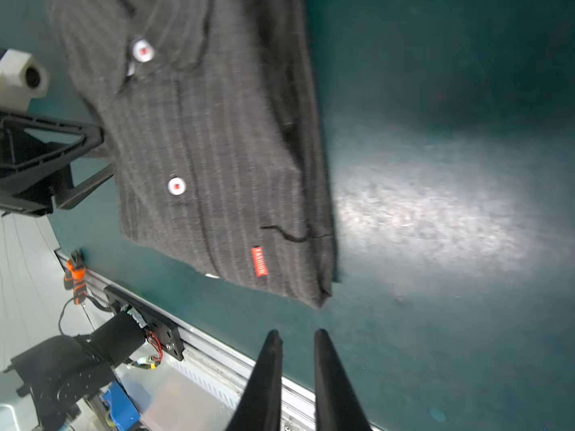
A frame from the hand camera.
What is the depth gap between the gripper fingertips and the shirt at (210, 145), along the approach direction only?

approximately 10.7 cm

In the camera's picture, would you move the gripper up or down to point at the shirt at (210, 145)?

up

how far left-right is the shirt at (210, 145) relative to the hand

4.7 cm left

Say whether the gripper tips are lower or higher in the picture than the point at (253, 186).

lower

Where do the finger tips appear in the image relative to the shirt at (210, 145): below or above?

below

